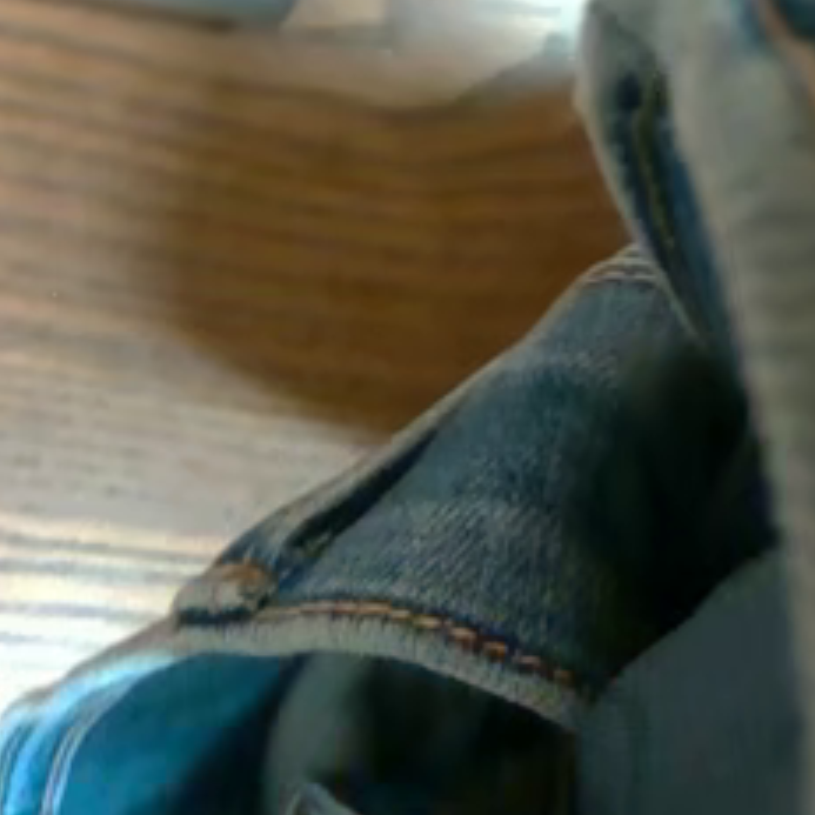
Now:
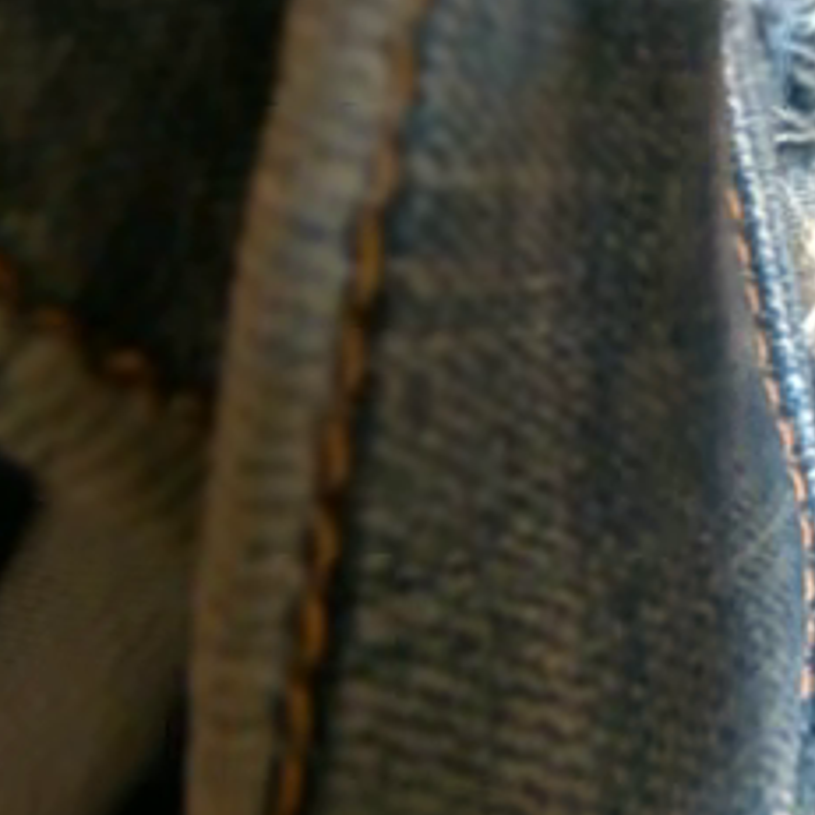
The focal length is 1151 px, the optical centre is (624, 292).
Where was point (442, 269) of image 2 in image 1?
out of view
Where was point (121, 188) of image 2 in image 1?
out of view
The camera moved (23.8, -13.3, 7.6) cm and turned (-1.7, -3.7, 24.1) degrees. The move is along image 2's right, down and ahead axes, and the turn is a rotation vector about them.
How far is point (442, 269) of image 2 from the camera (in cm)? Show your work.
Match in image 1: out of view, so can't triangulate
Depth by eye ≈ 7.0 cm
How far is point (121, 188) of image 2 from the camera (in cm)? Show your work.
Match in image 1: out of view, so can't triangulate
Depth by eye ≈ 7.5 cm
